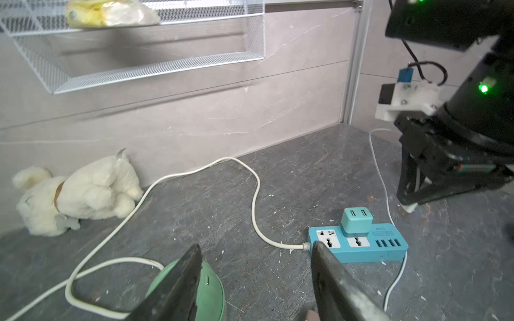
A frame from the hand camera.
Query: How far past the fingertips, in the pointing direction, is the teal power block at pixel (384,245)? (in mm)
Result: 147 mm
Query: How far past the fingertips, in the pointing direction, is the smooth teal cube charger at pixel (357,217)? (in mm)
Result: 163 mm
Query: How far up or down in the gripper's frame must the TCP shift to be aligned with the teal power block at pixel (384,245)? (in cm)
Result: 18.6 cm down
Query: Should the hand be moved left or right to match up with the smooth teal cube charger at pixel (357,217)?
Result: right
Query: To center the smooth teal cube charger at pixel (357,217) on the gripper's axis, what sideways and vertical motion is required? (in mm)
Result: 171 mm right; 141 mm down
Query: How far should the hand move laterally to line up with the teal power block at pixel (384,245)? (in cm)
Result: 22.1 cm right
